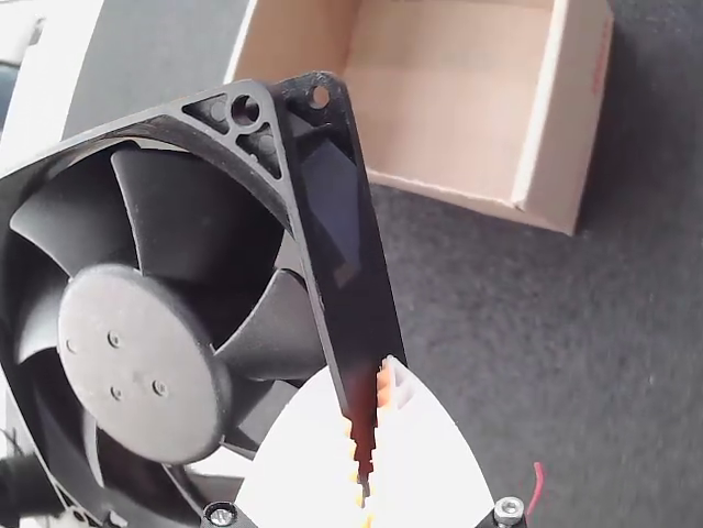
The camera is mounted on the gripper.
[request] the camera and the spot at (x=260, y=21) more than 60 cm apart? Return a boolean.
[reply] False
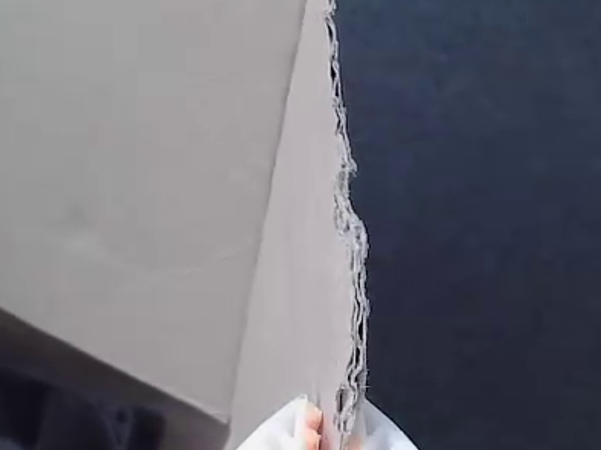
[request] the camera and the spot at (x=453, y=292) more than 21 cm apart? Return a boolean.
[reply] True
